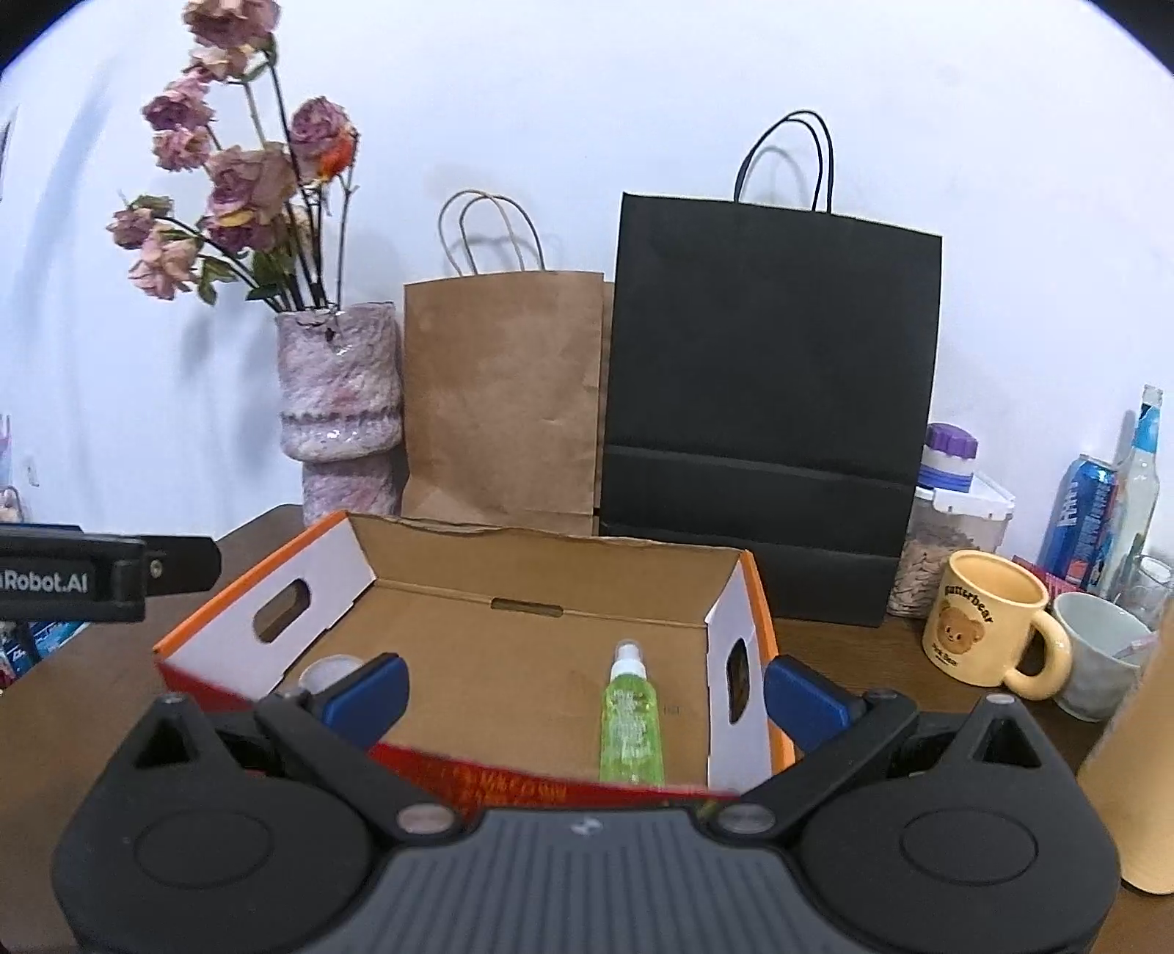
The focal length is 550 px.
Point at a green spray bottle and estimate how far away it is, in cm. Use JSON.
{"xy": [630, 715], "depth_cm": 28.6}
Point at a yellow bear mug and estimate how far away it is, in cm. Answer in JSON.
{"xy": [982, 619], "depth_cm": 32.6}
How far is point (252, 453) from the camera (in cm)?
66.4
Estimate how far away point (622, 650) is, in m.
0.350
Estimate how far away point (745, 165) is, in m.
0.395
